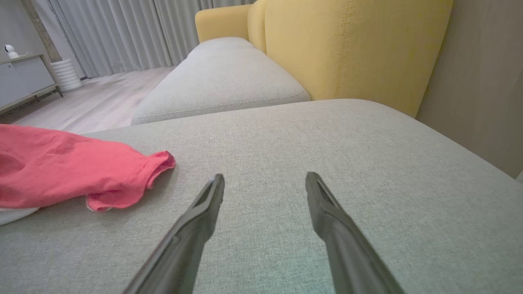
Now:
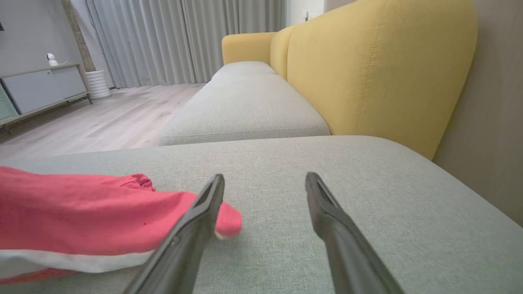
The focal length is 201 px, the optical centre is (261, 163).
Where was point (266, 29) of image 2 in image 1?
[242, 3]
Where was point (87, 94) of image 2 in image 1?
[56, 87]
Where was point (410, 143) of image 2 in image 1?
[391, 105]
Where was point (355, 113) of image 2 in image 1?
[335, 77]
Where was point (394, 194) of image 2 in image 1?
[374, 148]
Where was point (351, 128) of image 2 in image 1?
[331, 93]
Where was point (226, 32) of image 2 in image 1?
[199, 10]
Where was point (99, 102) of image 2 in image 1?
[71, 94]
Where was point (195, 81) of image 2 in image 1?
[171, 64]
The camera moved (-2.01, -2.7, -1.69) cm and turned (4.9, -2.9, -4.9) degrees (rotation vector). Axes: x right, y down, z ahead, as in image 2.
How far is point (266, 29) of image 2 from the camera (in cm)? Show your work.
In image 1: (242, 3)
Lens distortion: small
With the camera's turn undone = (242, 3) rotated by (-4.9, 2.9, 4.9) degrees = (265, 29)
Parallax in x = 265 - 266 = -1 px, too small to triangulate
Depth ≈ 323.1 cm
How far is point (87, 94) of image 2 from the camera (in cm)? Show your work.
In image 1: (56, 87)
Lens distortion: too large to triangulate
Depth ≈ 249.9 cm
